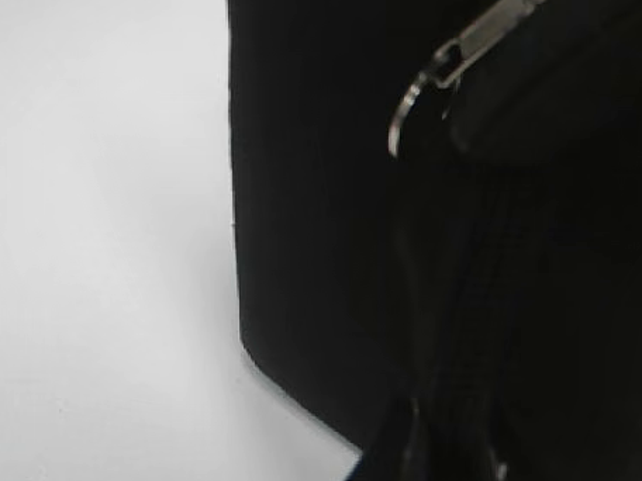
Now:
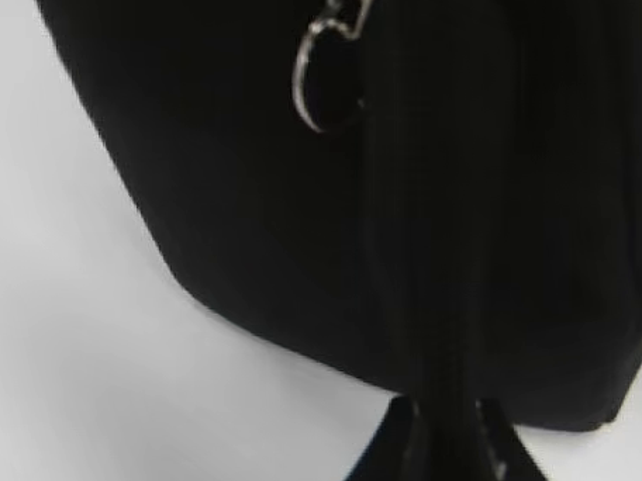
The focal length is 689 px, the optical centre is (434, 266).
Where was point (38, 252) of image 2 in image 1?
[122, 285]
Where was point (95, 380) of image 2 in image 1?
[144, 416]
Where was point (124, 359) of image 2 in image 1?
[176, 402]
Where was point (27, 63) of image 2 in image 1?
[153, 117]
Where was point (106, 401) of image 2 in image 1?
[149, 439]
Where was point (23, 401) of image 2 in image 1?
[73, 420]
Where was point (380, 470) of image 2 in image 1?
on the gripper
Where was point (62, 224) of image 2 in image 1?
[150, 265]
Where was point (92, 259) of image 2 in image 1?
[169, 303]
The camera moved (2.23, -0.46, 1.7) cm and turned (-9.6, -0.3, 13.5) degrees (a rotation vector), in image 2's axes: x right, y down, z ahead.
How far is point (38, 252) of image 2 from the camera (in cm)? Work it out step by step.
Same point in image 1: (122, 285)
Lens distortion: small
With the camera's turn undone = (122, 285) rotated by (9.6, 0.3, -13.5) degrees = (126, 242)
Disparity in x = 126 - 38 = 88 px
Pixels from centre = 126 - 434 = -308 px
Depth = (focal length · move right - pixels from centre · move ahead) / disparity = (689 · 2.23 - (-308) · 1.7) / 88 = (1536.47 - (-523.6)) / 88 = 2060.07 / 88 = 23.4 cm
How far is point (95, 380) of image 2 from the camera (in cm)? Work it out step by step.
Same point in image 1: (144, 416)
Lens distortion: small
With the camera's turn undone = (144, 416) rotated by (9.6, 0.3, -13.5) degrees = (185, 360)
Disparity in x = 185 - 95 = 90 px
Pixels from centre = 185 - 434 = -249 px
Depth = (focal length · move right - pixels from centre · move ahead) / disparity = (689 · 2.23 - (-249) · 1.7) / 90 = (1536.47 - (-423.3)) / 90 = 1959.77 / 90 = 21.8 cm
